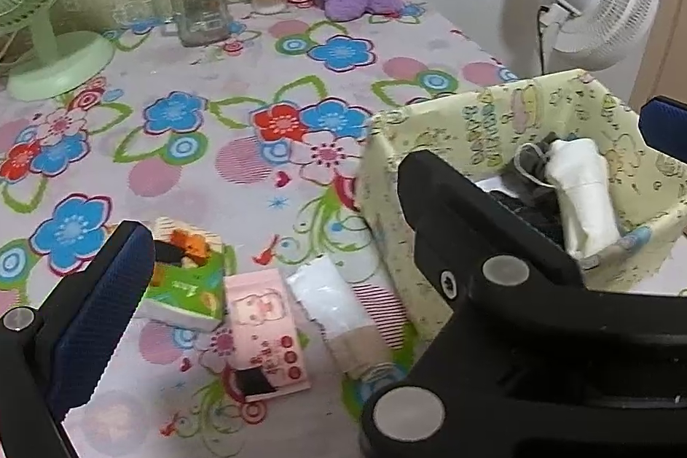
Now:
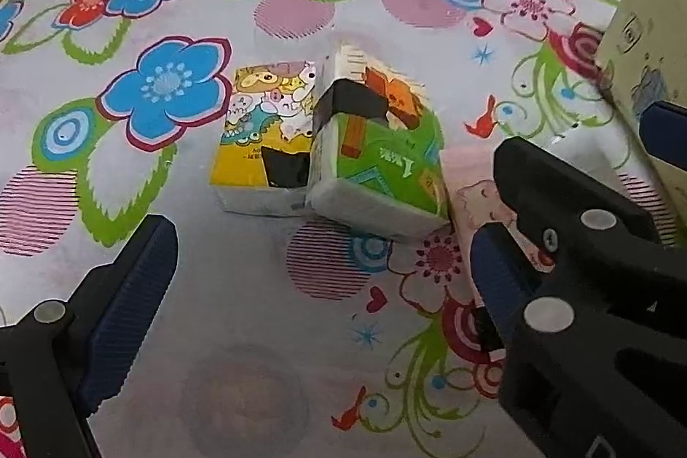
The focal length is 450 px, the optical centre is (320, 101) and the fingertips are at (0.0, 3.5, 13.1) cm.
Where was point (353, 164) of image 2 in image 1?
[156, 290]
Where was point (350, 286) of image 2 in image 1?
[171, 357]
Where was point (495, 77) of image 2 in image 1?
[283, 219]
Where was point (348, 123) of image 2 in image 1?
[156, 267]
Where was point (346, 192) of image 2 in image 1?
[153, 306]
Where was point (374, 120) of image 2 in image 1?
[173, 264]
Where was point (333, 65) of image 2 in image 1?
[152, 230]
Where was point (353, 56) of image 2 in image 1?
[165, 224]
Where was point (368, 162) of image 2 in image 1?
[164, 289]
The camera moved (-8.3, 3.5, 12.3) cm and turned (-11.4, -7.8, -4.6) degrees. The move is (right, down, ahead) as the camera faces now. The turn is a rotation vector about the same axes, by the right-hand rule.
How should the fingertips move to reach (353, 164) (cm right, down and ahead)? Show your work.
Same point in image 1: (156, 290)
Lens distortion: too large to triangulate
Depth by eye: about 14.8 cm
Right of the camera = (x - centre x) * depth / focal length = (353 - 320) * 14.8 / 450 = 1.1 cm
Down from the camera = (y - centre y) * depth / focal length = (164 - 101) * 14.8 / 450 = 2.1 cm
From the fingertips = (right, down, depth) - fingertips = (1.1, 2.1, 14.8) - (0.0, 3.5, 13.1) = (1.1, -1.4, 1.7) cm
If I closed now, would that point be between the fingertips? no
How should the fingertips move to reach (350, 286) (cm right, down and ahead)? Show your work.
Same point in image 1: (171, 357)
Lens distortion: too large to triangulate
Depth by eye: about 16.2 cm
Right of the camera: about 1.1 cm
Down from the camera: about 7.1 cm
From the fingertips = (right, down, depth) - fingertips = (1.1, 7.1, 16.2) - (0.0, 3.5, 13.1) = (1.1, 3.6, 3.1) cm
If I closed now, would that point be between the fingertips? no
